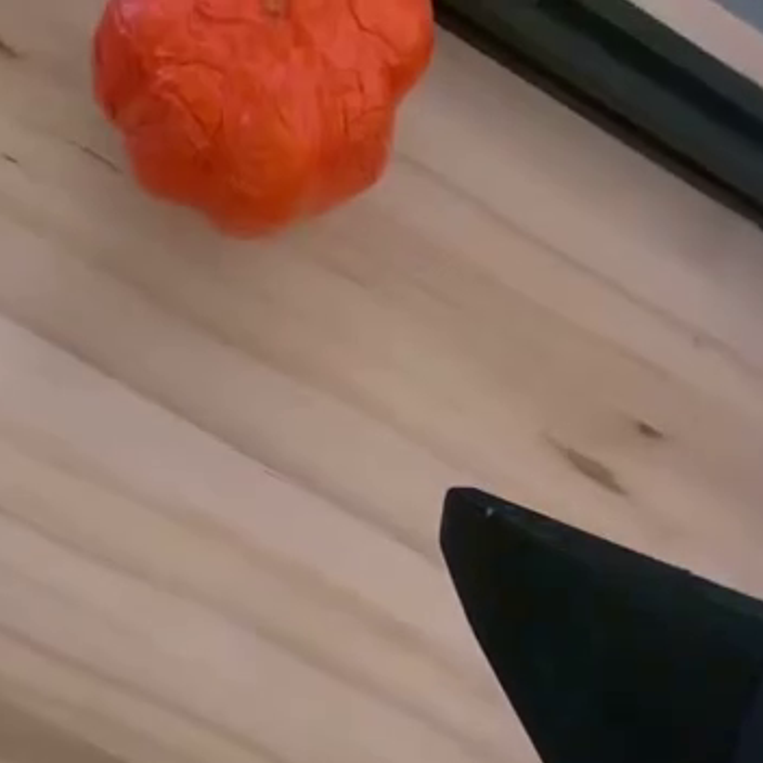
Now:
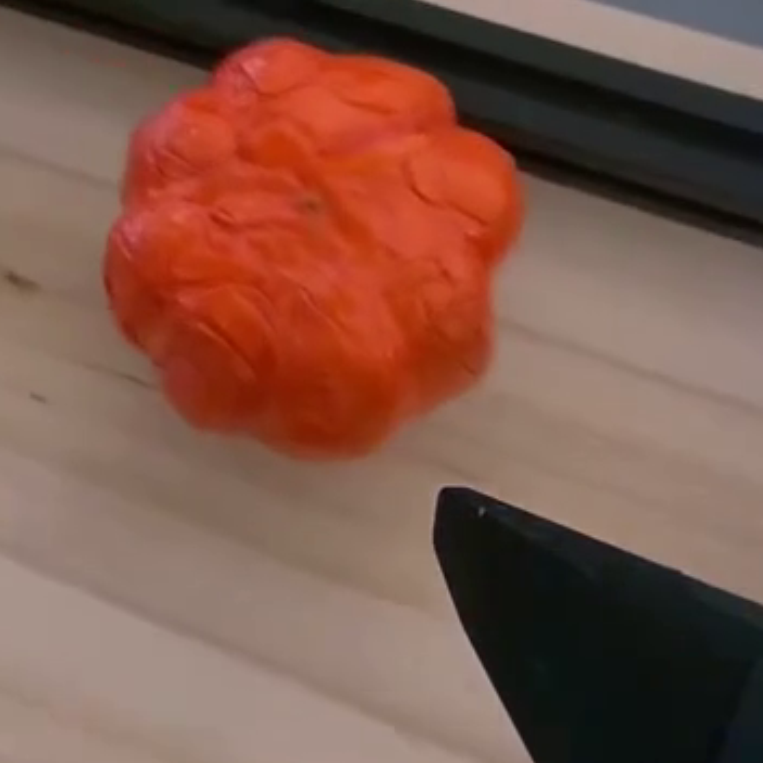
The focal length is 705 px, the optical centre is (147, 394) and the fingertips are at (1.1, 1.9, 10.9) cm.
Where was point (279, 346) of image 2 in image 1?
[230, 124]
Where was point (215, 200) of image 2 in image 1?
out of view
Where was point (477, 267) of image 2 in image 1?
[387, 89]
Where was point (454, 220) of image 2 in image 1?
[377, 44]
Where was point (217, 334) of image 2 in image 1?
[185, 107]
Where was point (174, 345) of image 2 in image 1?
[147, 114]
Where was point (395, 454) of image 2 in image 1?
[292, 248]
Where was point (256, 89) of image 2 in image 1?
out of view
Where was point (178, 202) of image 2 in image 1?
out of view
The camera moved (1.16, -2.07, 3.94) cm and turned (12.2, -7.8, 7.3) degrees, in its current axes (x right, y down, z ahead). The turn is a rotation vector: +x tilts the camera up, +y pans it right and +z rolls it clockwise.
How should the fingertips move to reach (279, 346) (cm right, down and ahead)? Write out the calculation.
Same point in image 1: (230, 124)
Lens distortion: small
Without the rotation = (230, 124) rotated by (-12.2, 7.8, -7.3) degrees = (297, 267)
Disparity in y = 267 − 346 = -79 px
Pixels from centre = 267 − 394 = -127 px
Depth = (focal length × move down − pixels from centre × move ahead) / disparity = (705 × (-2.07) − (-127) × 3.94) / (-79) = (-1459.35 − (-500.38)) / (-79) = -958.97 / (-79) = 12.1 cm
Right of the camera = (x − centre x) × depth / focal length = (279 − 147) × 12.1 / 705 = 2.3 cm
Down from the camera = (y − centre y) × depth / focal length = (346 − 394) × 12.1 / 705 = -0.8 cm
From the fingertips = (right, down, depth) − fingertips = (2.3, -0.8, 12.1) − (1.1, 1.9, 10.9) = (1.2, -2.7, 1.2) cm
Would closing now pinch that exact spot? no
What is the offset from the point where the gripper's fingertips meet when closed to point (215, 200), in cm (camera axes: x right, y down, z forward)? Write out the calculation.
Same point in image 1: out of view, so can't triangulate
Depth by eye ≈ 12.1 cm
Right of the camera = (x − centre x) × depth / focal length = (215 − 147) × 12.1 / 705 = 1.2 cm
Down from the camera = (y − centre y) × depth / focal length = (200 − 394) × 12.1 / 705 = -3.3 cm
From the fingertips = (right, down, depth) − fingertips = (1.2, -3.3, 12.1) − (1.1, 1.9, 10.9) = (0.1, -5.2, 1.2) cm
Would closing now pinch that exact spot? no
